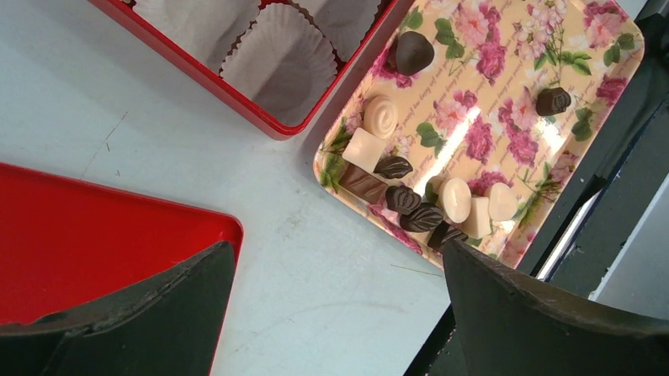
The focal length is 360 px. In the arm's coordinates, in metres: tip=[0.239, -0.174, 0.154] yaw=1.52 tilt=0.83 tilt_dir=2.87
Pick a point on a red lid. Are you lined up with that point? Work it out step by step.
Red lid: pixel (83, 244)
Going straight down, the gripper lands at: (295, 210)
Error right in the picture ~ -0.151 m
Error up in the picture ~ -0.021 m
Picture right, in the arm's axes = (cos(yaw), sin(yaw)) = (cos(1.52), sin(1.52)) = (0.051, 0.999)
Picture up, in the arm's axes = (-sin(yaw), cos(yaw)) = (-0.999, 0.051)
Move = error right * picture right + error up * picture up = -0.151 * (0.051, 0.999) + (-0.021) * (-0.999, 0.051) = (0.013, -0.152) m
Target = tip + move = (0.239, -0.174) + (0.013, -0.152) = (0.252, -0.326) m
Length of the move = sqrt(0.013**2 + (-0.152)**2) = 0.153 m
Lined up (within 0.02 m)? 0.153 >= 0.02, so no
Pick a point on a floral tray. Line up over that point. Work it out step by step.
Floral tray: pixel (571, 50)
Going straight down, the gripper lands at: (295, 210)
Error right in the picture ~ 0.263 m
Error up in the picture ~ 0.146 m
Picture right, in the arm's axes = (cos(yaw), sin(yaw)) = (cos(1.52), sin(1.52)) = (0.051, 0.999)
Picture up, in the arm's axes = (-sin(yaw), cos(yaw)) = (-0.999, 0.051)
Move = error right * picture right + error up * picture up = 0.263 * (0.051, 0.999) + 0.146 * (-0.999, 0.051) = (-0.132, 0.270) m
Target = tip + move = (0.239, -0.174) + (-0.132, 0.270) = (0.107, 0.096) m
Length of the move = sqrt((-0.132)**2 + 0.270**2) = 0.301 m
Lined up before moving (within 0.02 m)? 0.301 >= 0.02, so no
